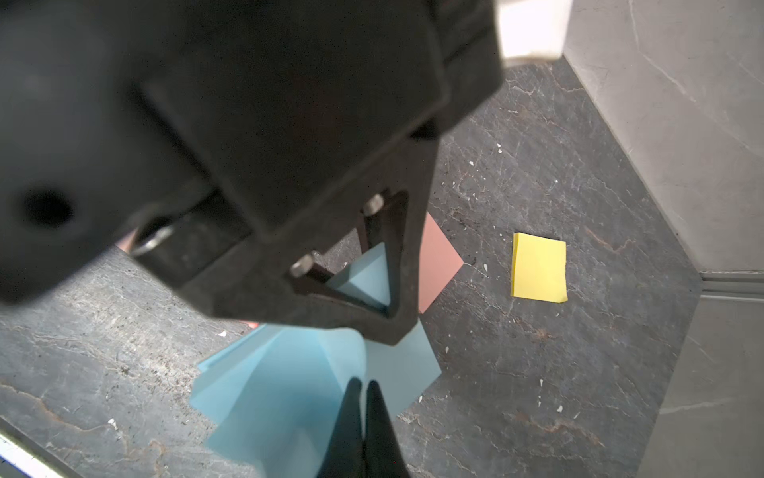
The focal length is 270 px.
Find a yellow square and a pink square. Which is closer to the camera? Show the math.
Yellow square: at (537, 253), depth ≈ 35.2 cm
Pink square: at (441, 263), depth ≈ 29.8 cm
Compare the depths: 29.8 < 35.2
Closer: pink square
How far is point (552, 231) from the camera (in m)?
0.380
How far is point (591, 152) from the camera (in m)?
0.422
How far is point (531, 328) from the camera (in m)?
0.354
